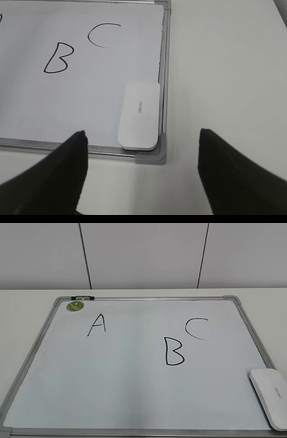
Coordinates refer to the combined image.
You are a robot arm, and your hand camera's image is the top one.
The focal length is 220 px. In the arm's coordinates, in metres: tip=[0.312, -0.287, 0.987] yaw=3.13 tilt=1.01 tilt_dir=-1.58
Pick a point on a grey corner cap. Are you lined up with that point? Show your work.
Grey corner cap: at (155, 156)
Spot straight below the gripper: (139, 204)
Offset right in the picture ~ 0.023 m
Offset up in the picture ~ 0.062 m
Picture right, in the arm's axes = (cos(yaw), sin(yaw)) = (cos(3.13), sin(3.13)) = (-1.000, 0.012)
Picture up, in the arm's axes = (-sin(yaw), cos(yaw)) = (-0.012, -1.000)
Move = offset right * picture right + offset up * picture up = 0.023 * (-1.000, 0.012) + 0.062 * (-0.012, -1.000) = (-0.024, -0.062) m
Target = tip + move = (0.312, -0.287) + (-0.024, -0.062) = (0.288, -0.349) m
Length of the move = sqrt((-0.024)**2 + (-0.062)**2) = 0.066 m
Lined up (within 0.02 m)? 0.066 >= 0.02, so no
